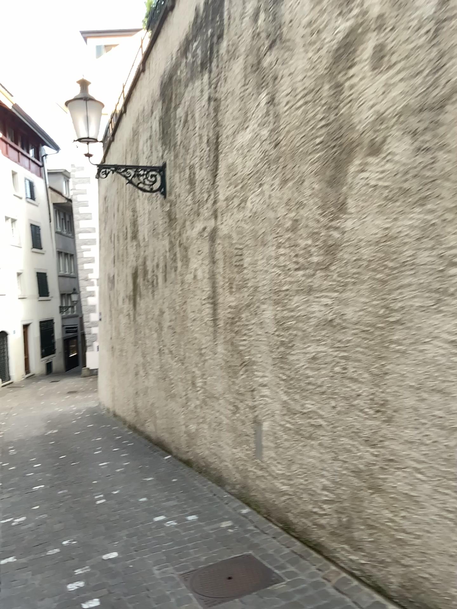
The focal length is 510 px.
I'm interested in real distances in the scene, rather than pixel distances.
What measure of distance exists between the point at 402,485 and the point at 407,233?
116 centimetres

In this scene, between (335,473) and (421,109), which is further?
(335,473)

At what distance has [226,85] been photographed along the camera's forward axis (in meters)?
4.53

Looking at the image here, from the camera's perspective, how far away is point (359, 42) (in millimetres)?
2605

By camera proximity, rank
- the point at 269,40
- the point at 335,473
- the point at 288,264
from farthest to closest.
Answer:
1. the point at 269,40
2. the point at 288,264
3. the point at 335,473

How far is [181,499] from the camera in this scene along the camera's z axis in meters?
4.45

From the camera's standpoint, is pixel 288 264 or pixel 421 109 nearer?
pixel 421 109

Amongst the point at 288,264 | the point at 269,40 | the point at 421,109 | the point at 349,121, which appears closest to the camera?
the point at 421,109

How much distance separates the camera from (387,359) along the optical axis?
7.91ft

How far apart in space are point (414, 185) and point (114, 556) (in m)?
3.03

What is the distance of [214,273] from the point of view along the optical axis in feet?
15.6

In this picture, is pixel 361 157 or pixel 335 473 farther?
pixel 335 473

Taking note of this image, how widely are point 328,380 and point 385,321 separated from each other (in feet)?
2.07

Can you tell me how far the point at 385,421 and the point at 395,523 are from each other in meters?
0.47

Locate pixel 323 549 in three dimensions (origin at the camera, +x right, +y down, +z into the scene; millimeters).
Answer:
(576, 1507, 3027)

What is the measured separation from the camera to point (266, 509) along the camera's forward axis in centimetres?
383

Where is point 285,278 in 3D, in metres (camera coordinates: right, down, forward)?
(0.39, -0.13, 3.40)

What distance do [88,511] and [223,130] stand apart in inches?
141

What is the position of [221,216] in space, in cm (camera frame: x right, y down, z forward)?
(-6, -74, 458)

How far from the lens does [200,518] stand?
3939 mm

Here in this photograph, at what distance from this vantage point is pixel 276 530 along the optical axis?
3.57 meters

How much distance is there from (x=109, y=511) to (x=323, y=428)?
2367 mm

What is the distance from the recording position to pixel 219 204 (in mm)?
4641
